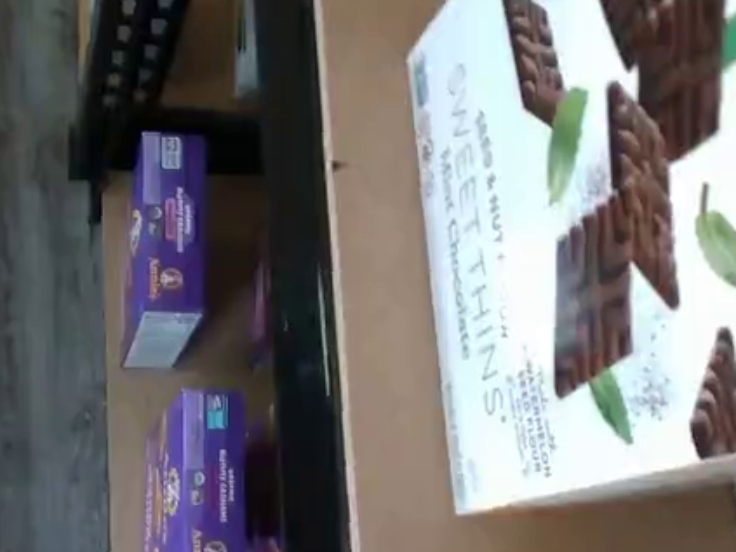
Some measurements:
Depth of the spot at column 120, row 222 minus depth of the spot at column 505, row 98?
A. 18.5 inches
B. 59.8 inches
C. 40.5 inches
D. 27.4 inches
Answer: D
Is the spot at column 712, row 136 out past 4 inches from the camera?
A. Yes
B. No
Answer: A
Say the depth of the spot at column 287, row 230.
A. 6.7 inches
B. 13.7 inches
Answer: B
